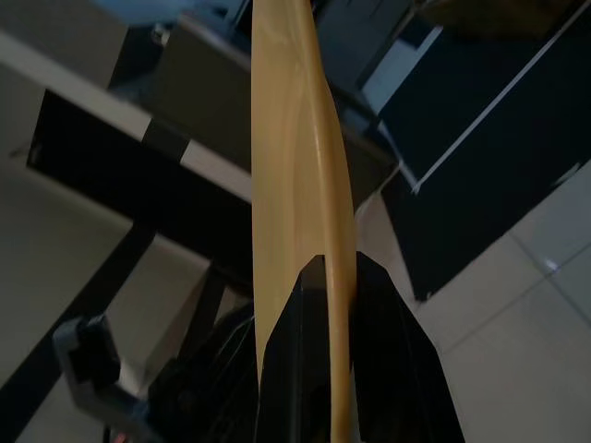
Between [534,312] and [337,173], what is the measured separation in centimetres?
98.3

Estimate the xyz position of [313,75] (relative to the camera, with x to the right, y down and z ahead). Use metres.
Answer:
(0.004, -0.030, 0.078)

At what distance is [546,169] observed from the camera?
1.015m

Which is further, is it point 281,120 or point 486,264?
point 486,264

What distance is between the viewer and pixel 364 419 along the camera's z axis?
0.063 metres

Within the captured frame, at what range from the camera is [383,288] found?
0.082 meters

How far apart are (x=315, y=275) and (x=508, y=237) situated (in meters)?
1.100

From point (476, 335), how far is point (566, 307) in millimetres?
219

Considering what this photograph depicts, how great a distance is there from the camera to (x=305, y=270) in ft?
0.272

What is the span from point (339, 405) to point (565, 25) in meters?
1.629

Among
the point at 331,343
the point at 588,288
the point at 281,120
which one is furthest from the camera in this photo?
the point at 588,288

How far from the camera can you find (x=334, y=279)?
73 mm

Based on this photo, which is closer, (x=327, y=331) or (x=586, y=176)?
(x=327, y=331)

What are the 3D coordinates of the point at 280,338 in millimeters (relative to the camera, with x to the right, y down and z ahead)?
(-3, 23, 73)

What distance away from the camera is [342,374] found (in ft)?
0.215

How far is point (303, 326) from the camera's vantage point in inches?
2.75

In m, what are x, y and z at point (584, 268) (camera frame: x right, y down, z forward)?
(0.635, 0.109, 0.815)

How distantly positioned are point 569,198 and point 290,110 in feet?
3.315

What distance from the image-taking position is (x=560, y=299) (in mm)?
826

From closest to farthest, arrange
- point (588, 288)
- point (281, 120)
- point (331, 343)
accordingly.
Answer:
point (331, 343), point (281, 120), point (588, 288)

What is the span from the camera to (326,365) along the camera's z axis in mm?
65

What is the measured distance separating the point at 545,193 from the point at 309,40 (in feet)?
3.648

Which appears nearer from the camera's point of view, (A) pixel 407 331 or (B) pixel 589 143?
(A) pixel 407 331
